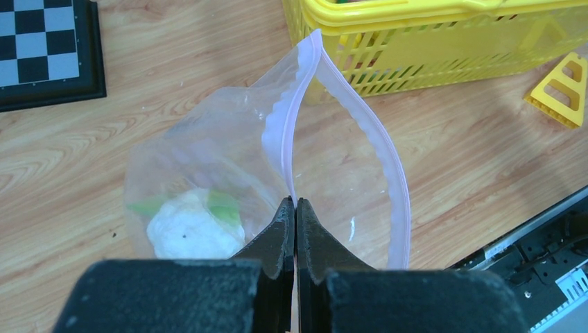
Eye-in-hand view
Q1. Work out how far the point at (95,210) is from the camera's viewpoint. No need to be exact.
A1. approx. 39 centimetres

Q2. Could you estimate how far the point at (566,196) is from the camera? No need to be exact.
A2. approx. 47 centimetres

Q3. Distance of the point at (507,205) from camera < 94 centimetres? (Y/N)
A3. Y

Q4. Estimate the distance from the camera to the point at (63,241). No need to be exact.
A4. approx. 38 centimetres

